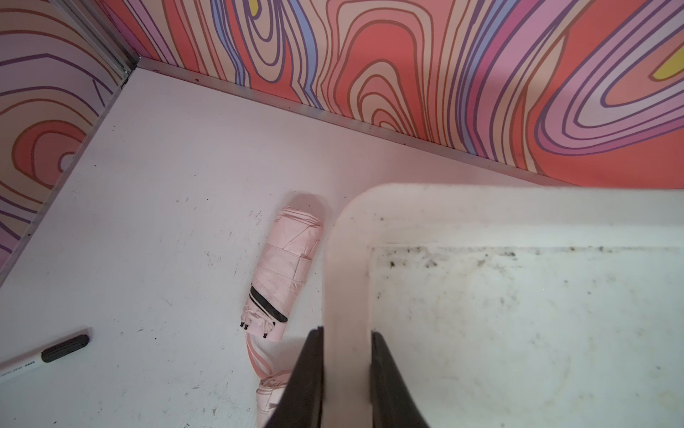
Question: Find the true width of the fabric at x=283, y=266. (in cm)
Answer: 6.4

Question: Along the viewing direction, how far away is the fabric at x=283, y=266? (in cm)
Answer: 30.1

